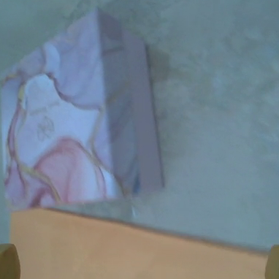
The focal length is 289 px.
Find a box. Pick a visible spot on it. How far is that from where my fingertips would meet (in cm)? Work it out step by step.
Where the fingertips would meet: pixel (142, 257), depth ≈ 9.4 cm
Box: pixel (76, 127), depth ≈ 23.2 cm
Forward = object depth - fingertip depth = 23.2 - 9.4 = 13.8 cm
Right of the fingertips ≈ -5.3 cm
Down from the fingertips ≈ -5.5 cm
Distance = √(forward² + right² + down²) = √(13.8² + (-5.3)² + (-5.5)²) = 15.8 cm
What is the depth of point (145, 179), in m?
0.236
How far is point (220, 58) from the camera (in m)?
0.234
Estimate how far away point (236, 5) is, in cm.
22.8
